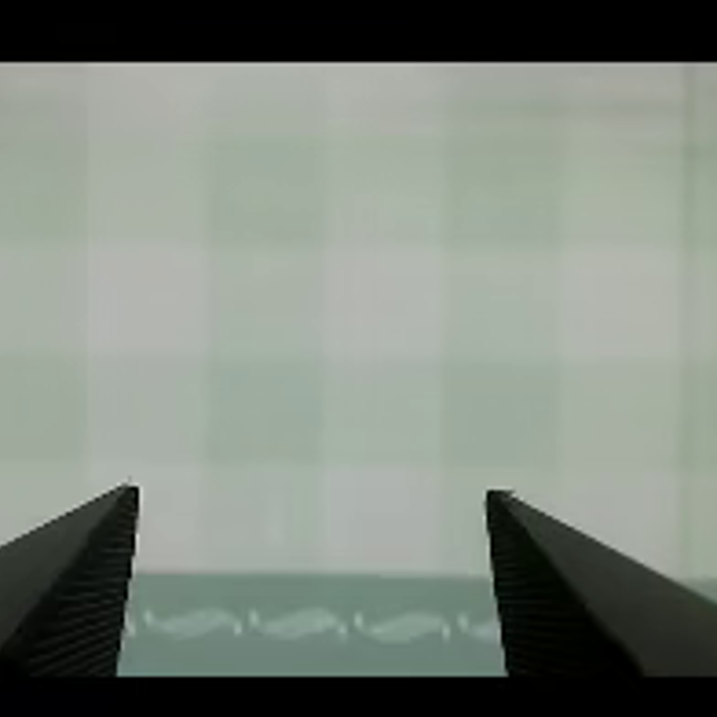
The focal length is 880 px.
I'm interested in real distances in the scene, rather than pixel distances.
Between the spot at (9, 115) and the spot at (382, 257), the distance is 134 millimeters.
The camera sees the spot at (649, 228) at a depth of 300 millimeters.
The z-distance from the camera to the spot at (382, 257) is 297 millimeters.
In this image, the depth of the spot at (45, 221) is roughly 293 millimeters.
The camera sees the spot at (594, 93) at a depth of 300 millimeters.
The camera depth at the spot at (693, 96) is 300 millimeters.
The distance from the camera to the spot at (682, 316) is 299 millimeters.
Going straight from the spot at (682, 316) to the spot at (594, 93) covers 80 millimeters.
